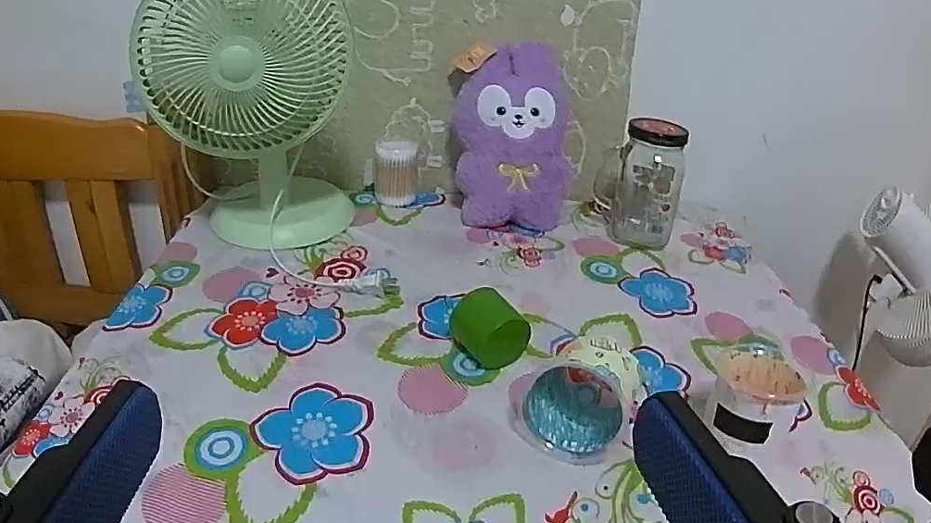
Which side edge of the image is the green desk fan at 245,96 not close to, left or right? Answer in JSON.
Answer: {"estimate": "right"}
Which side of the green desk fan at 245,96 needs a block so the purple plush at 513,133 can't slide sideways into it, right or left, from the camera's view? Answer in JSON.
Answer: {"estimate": "right"}
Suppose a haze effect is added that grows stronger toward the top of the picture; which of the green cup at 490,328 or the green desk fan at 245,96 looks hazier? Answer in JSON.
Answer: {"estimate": "the green desk fan"}
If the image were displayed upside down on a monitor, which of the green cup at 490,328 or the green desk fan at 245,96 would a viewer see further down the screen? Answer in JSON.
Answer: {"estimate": "the green desk fan"}
